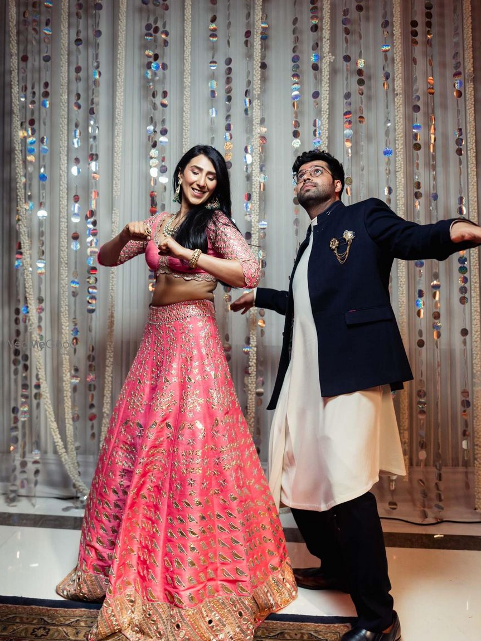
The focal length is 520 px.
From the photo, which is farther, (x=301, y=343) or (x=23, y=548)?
(x=23, y=548)

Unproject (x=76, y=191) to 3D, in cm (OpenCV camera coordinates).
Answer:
(-95, -74, 302)

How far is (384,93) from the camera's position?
9.46ft

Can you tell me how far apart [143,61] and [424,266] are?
1.98 m

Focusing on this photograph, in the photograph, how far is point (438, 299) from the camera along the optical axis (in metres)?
2.84

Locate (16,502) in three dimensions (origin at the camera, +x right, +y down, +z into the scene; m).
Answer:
(-1.28, 1.04, 2.96)

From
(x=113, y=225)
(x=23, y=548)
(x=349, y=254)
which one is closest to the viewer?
(x=349, y=254)

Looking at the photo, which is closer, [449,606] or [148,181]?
[449,606]

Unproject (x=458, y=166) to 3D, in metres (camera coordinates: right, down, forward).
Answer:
(1.19, -0.84, 2.87)

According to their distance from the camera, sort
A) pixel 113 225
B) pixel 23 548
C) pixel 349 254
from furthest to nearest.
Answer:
pixel 113 225, pixel 23 548, pixel 349 254

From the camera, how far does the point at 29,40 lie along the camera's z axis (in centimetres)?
302

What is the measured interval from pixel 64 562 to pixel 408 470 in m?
1.86

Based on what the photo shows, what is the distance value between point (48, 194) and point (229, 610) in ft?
7.94

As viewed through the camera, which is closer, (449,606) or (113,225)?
(449,606)

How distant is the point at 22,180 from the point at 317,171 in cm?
183

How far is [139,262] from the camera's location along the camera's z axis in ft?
9.91

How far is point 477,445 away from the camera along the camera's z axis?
110 inches

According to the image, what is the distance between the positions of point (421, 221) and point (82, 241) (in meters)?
1.93

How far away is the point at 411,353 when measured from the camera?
2.90 m

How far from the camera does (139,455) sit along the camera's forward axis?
1.82 meters

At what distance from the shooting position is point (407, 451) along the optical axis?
2.87 m

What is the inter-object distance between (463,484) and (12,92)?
335cm

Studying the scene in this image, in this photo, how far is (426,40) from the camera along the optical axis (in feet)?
9.58
